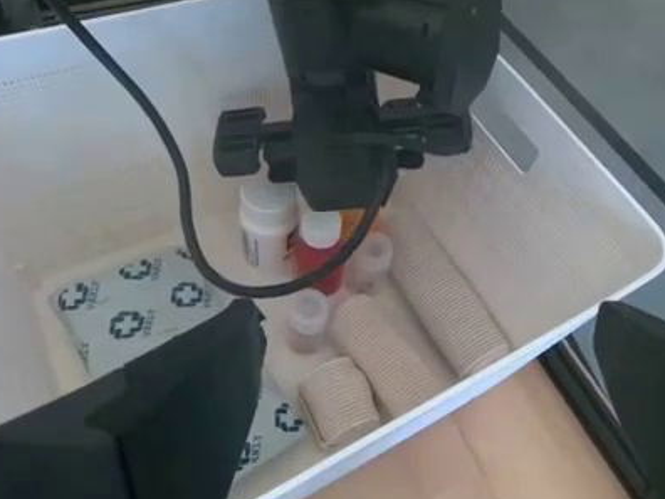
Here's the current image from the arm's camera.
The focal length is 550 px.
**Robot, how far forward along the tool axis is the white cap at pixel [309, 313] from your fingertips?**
0.280m

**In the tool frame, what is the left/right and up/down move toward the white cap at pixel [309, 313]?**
0.064m to the left / 0.143m down

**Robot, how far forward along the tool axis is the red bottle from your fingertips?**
0.280m

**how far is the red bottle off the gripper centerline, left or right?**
0.055m to the left

